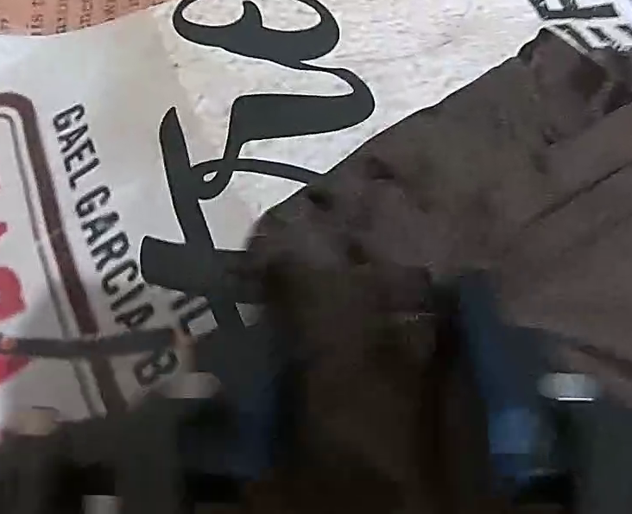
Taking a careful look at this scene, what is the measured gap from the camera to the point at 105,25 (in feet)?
0.59

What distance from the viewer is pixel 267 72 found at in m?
0.16

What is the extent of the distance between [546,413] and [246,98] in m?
0.12

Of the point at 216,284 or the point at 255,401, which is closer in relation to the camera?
the point at 255,401

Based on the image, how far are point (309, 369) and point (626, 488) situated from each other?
69mm

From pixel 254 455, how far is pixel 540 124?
0.360 feet

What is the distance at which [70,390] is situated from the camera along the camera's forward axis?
132 millimetres

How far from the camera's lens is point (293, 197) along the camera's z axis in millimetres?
140

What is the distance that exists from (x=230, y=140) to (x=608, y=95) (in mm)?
114

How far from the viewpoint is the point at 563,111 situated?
13.3 centimetres

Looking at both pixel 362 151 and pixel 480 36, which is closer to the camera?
pixel 362 151

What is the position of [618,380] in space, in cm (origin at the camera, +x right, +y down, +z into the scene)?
(6.9, 3.2, 10.9)

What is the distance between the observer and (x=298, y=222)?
13.5cm

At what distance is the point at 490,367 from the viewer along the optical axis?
85mm

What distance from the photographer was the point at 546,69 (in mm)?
138

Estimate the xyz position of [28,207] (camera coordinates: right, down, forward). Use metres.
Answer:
(-0.095, -0.012, 0.157)

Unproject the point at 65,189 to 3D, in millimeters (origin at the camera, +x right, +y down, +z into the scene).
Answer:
(-82, -18, 158)

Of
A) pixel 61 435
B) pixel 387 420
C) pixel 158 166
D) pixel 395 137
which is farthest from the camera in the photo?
pixel 158 166

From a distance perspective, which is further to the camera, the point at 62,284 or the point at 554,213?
the point at 62,284

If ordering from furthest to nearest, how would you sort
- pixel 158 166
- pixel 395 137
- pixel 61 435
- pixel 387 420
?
pixel 158 166
pixel 395 137
pixel 387 420
pixel 61 435

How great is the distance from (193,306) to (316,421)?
4.8 centimetres

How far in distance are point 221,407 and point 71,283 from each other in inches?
3.43

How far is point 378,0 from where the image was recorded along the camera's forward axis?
170 millimetres
